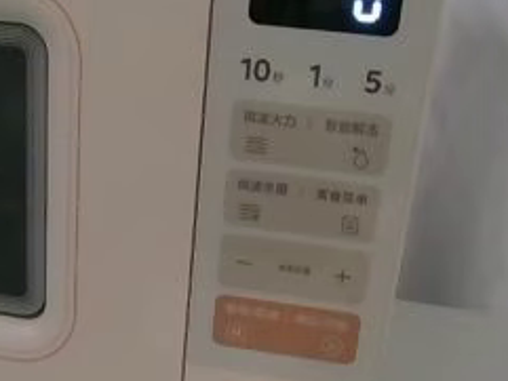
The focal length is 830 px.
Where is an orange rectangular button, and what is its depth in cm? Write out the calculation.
Location: (247, 323)
Edges: (213, 318), (357, 340)
Apparent size = sqrt((357 - 213)^2 + (340 - 318)^2) = 146 px
Real size: about 5.9 cm
Depth = focal length * real size / apparent size = 830 * 5.9 / 146 = 33.5 cm
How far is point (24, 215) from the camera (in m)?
0.350
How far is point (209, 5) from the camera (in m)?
0.298
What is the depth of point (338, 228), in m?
0.317
